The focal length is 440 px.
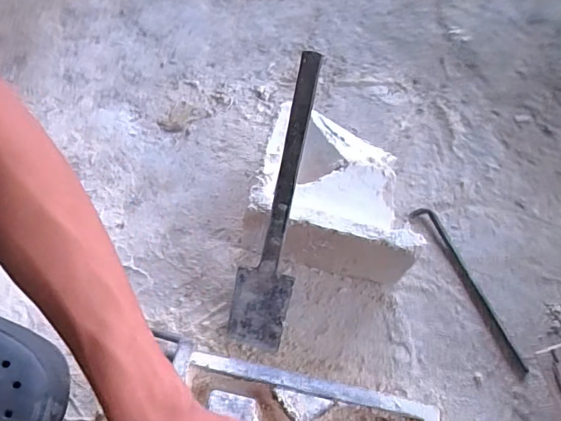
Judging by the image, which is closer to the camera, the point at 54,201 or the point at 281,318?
the point at 54,201

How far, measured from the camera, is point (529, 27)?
84.0 cm

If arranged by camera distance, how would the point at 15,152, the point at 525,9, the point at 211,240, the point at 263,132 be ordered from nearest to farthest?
the point at 15,152, the point at 211,240, the point at 263,132, the point at 525,9

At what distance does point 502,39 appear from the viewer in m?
0.814

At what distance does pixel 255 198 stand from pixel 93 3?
1.755 feet

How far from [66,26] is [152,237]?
0.421 meters

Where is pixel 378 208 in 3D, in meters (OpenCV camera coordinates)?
(0.119, -0.002, 0.543)

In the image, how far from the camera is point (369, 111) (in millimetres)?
712

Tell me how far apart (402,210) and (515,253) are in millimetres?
157

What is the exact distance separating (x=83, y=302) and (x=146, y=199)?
0.310 meters

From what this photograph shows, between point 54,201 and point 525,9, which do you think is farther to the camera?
point 525,9

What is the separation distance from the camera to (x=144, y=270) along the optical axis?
541 millimetres

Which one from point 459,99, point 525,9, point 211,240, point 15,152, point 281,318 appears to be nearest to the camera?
point 15,152

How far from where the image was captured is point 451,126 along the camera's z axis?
0.707 metres

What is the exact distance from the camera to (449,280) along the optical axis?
568 mm

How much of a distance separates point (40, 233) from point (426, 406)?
1.065 ft

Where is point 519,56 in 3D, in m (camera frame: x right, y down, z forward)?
(0.425, -0.273, 0.791)

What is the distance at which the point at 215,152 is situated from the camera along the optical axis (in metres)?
0.632

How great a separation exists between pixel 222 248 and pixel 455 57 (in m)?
0.544

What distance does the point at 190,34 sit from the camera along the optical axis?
2.492 ft

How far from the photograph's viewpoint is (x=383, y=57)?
0.773m

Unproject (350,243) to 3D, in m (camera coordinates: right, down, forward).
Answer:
(0.077, 0.037, 0.491)
